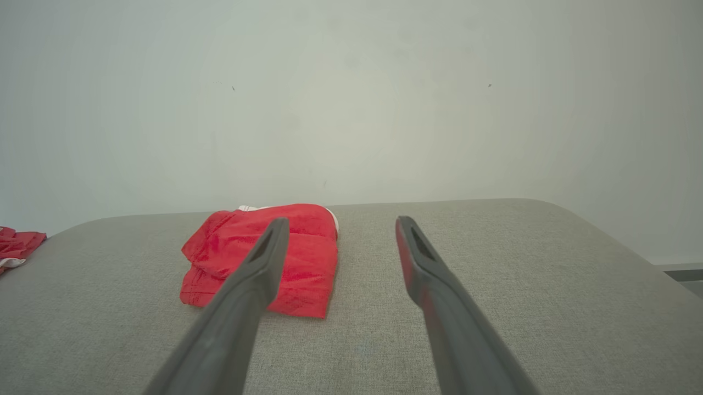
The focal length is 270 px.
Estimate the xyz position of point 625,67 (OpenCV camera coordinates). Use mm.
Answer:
(558, -306, 516)

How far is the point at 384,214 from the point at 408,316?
232mm

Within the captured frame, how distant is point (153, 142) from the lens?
69.0 centimetres

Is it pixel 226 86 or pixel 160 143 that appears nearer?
pixel 226 86

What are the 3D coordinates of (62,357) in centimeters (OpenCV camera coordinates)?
(-29.1, 14.2, 25.1)

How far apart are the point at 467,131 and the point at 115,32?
846mm

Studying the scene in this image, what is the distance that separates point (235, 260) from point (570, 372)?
316 millimetres

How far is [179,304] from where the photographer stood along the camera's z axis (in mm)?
297

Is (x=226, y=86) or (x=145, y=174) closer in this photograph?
(x=226, y=86)

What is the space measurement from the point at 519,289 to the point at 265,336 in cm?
26.4

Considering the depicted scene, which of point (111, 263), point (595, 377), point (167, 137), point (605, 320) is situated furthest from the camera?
point (167, 137)

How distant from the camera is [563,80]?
54.0 cm

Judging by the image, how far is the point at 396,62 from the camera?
564 millimetres

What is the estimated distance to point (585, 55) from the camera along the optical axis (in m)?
0.52

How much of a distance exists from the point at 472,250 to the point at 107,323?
435 millimetres

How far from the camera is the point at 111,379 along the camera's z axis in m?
0.23

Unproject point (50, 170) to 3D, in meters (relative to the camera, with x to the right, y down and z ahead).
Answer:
(-0.904, -0.139, 0.760)

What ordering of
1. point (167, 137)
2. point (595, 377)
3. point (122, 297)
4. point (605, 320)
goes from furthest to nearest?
point (167, 137), point (122, 297), point (605, 320), point (595, 377)

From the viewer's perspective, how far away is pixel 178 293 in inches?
12.38

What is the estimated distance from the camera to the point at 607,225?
646mm

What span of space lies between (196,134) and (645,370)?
0.85m

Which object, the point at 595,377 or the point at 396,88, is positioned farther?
the point at 396,88

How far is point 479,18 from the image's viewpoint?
1.701 ft
